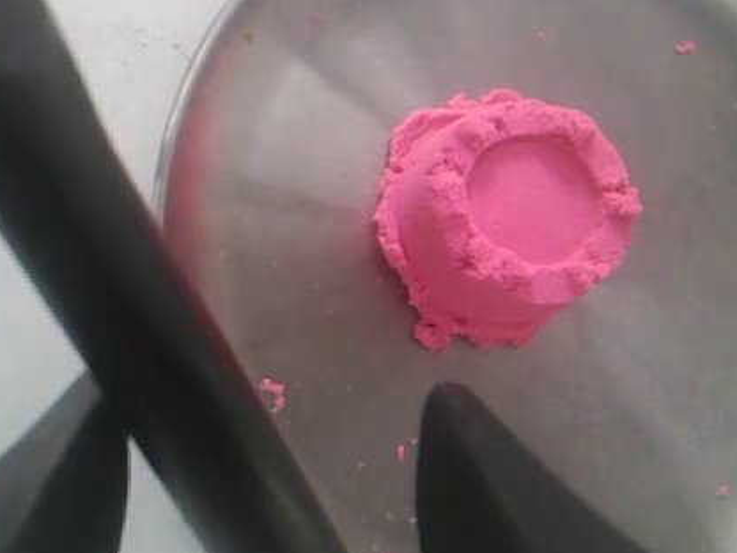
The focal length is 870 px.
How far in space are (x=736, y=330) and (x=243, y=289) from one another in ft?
0.516

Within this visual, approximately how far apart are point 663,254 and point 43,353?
7.54 inches

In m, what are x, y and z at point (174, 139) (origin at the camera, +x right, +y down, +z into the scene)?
(-0.056, -0.040, 0.248)

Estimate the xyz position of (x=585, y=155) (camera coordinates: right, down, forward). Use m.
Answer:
(0.057, -0.032, 0.238)

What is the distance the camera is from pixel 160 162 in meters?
0.250

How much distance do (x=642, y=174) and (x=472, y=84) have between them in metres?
0.063

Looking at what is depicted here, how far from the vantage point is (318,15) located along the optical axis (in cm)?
26.6

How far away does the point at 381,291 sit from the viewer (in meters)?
0.256

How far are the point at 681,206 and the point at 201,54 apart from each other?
160mm

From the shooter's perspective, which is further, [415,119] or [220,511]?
[415,119]

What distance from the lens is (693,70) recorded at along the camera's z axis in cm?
30.4

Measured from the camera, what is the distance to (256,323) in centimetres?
24.3

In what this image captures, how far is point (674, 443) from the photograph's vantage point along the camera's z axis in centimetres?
27.7

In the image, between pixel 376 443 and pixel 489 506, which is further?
pixel 376 443

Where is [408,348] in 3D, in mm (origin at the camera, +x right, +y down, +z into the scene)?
(11, 21, 256)

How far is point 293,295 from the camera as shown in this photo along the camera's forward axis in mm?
248

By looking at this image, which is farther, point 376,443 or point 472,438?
point 376,443

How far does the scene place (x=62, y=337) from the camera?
0.778ft

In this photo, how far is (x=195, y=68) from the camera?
253mm

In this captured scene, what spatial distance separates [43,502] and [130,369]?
0.053ft

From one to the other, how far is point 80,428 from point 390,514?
6.29 inches
